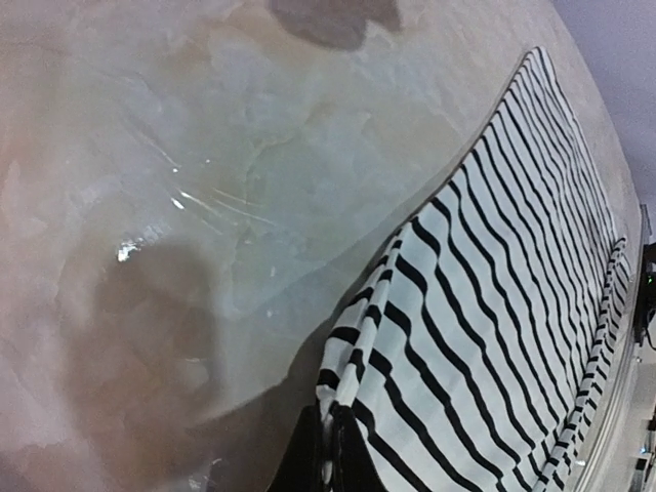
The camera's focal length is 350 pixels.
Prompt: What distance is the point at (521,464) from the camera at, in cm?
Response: Around 19 cm.

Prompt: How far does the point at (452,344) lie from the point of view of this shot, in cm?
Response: Maybe 16 cm.

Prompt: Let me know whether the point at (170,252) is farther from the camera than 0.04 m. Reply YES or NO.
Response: YES

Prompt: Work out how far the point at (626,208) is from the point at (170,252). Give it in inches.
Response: Around 23 in.

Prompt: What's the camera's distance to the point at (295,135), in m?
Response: Around 0.13 m.

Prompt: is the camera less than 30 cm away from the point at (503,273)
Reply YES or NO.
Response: YES

